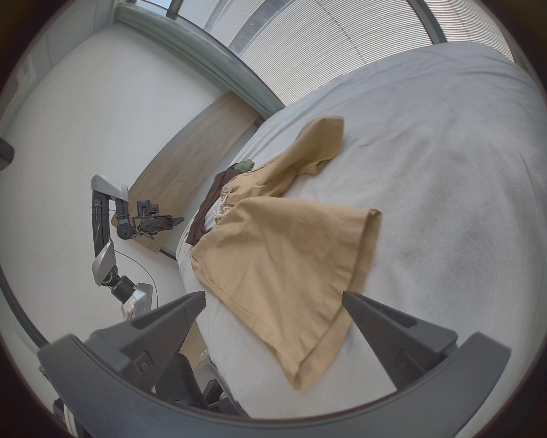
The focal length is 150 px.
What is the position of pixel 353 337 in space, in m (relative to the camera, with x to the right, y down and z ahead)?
(0.072, 0.106, 0.100)

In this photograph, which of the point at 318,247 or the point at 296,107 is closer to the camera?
the point at 318,247

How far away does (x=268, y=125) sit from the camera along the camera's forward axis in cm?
102.1

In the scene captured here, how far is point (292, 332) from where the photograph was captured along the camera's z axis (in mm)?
137

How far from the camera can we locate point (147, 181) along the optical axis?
31.54 inches

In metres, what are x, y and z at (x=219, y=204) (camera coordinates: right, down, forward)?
(-0.201, -0.054, 0.534)

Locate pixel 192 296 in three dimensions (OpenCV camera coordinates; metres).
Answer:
(-0.049, 0.047, 0.077)

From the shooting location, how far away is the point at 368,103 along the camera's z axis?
0.282m

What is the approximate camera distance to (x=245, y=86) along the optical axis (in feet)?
3.340

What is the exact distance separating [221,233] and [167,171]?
89.0cm

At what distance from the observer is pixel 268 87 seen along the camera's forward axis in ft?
3.537

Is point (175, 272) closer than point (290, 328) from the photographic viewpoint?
No

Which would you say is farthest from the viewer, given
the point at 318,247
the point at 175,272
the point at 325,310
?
the point at 175,272

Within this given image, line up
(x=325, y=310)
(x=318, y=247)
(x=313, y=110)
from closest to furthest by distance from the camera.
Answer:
(x=325, y=310)
(x=318, y=247)
(x=313, y=110)

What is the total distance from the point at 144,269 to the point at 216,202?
0.868 meters

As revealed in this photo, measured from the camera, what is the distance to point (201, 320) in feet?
0.913

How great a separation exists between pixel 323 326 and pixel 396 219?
0.133 metres

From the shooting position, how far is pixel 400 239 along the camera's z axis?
0.118 meters

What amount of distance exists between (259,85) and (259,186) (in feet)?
4.284

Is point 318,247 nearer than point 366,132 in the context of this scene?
Yes

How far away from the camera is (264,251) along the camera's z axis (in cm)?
25.4

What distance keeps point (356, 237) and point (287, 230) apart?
4.00 inches

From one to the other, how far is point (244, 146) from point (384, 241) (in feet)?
3.973
